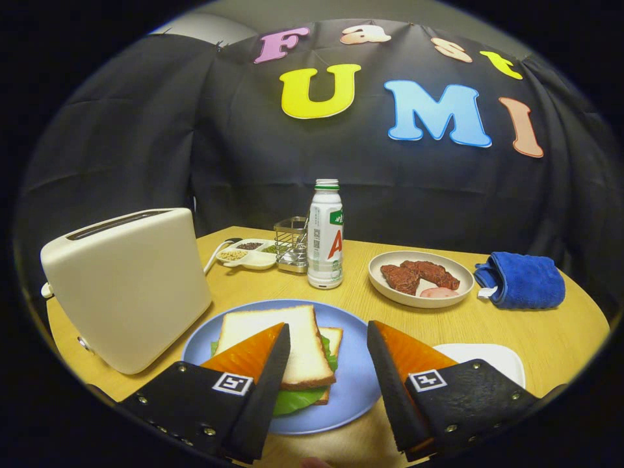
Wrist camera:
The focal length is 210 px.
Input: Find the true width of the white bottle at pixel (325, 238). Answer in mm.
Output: Probably around 58 mm.
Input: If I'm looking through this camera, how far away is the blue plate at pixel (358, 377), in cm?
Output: Estimated at 17.4 cm.
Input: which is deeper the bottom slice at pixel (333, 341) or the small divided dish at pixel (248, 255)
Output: The small divided dish.
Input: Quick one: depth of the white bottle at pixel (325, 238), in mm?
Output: It's about 341 mm away.
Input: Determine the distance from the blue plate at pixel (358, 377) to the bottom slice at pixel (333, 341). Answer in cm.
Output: Around 5.7 cm.
